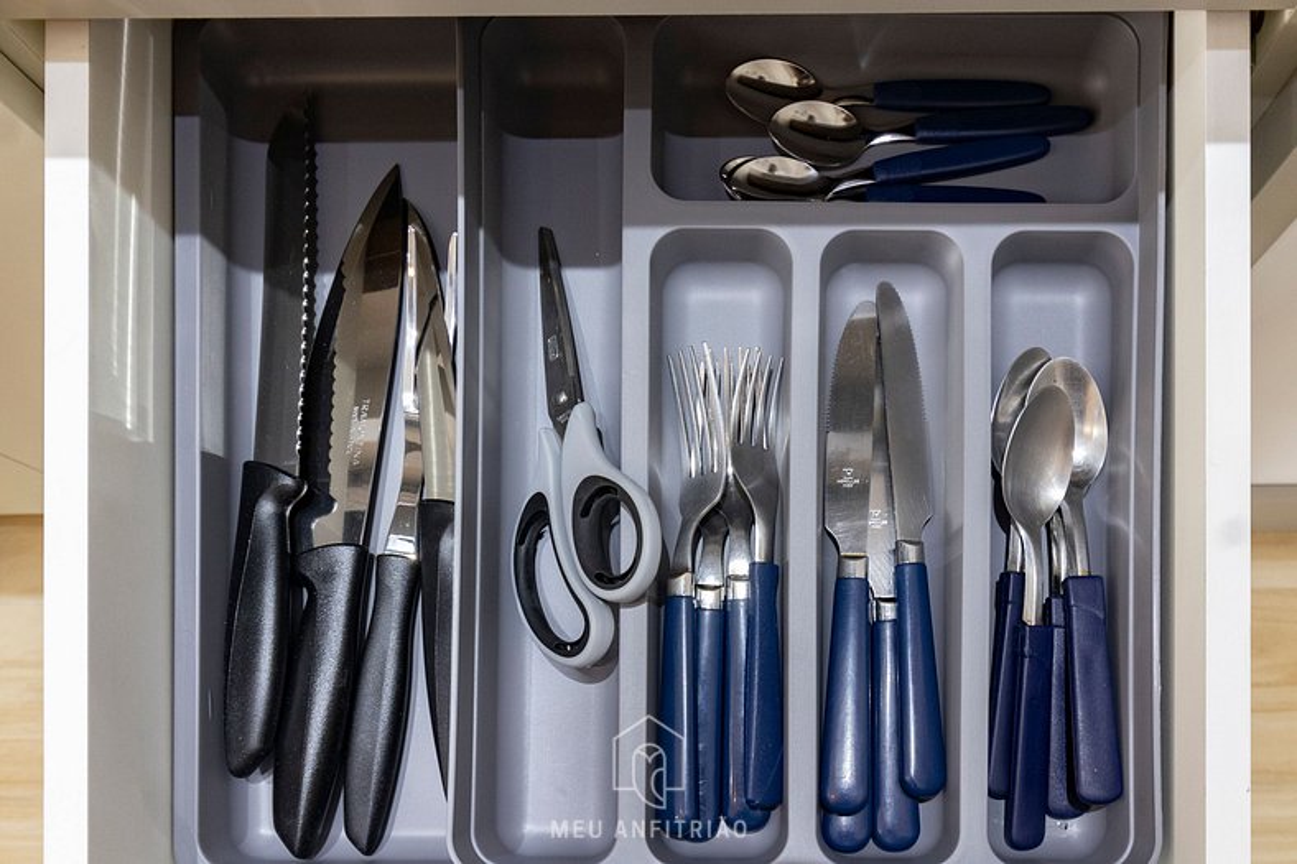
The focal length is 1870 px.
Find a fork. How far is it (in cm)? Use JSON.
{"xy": [683, 581], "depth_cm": 78.2}
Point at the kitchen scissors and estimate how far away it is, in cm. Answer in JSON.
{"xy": [576, 497], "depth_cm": 78.4}
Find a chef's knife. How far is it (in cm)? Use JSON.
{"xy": [343, 519], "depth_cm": 79.1}
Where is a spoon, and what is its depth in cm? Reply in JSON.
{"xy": [1036, 637], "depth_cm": 76.2}
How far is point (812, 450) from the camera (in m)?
0.766
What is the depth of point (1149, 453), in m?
0.749
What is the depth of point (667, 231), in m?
0.777
